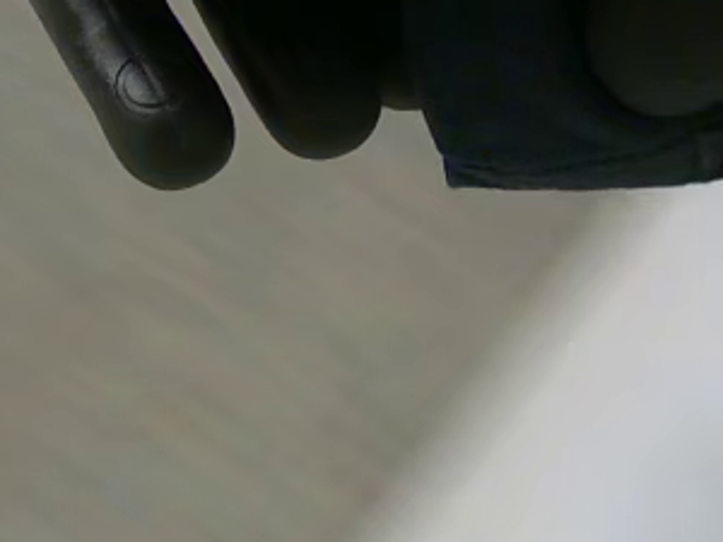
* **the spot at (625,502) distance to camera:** 37 cm
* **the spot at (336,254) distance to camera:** 66 cm
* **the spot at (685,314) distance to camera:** 41 cm
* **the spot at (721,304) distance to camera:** 39 cm
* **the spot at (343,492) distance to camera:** 61 cm
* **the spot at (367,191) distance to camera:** 65 cm
